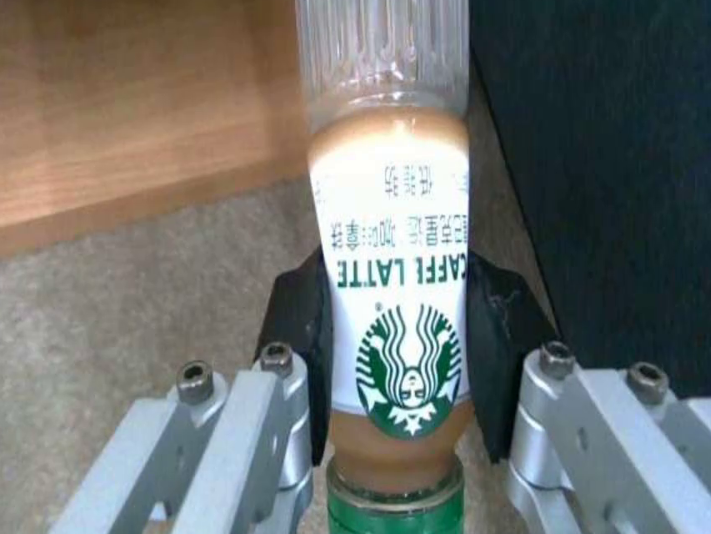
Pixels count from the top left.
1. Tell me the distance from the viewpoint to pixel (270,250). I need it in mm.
Depth: 425 mm.
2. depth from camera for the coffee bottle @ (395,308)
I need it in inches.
The camera is 4.1 in from the coffee bottle @ (395,308).
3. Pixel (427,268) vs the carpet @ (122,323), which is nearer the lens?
Closer: pixel (427,268)
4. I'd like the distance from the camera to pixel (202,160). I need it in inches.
Depth: 14.6 in.
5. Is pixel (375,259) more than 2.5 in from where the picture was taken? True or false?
true
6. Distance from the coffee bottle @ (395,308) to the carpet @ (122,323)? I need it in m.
Roughly 0.364 m.
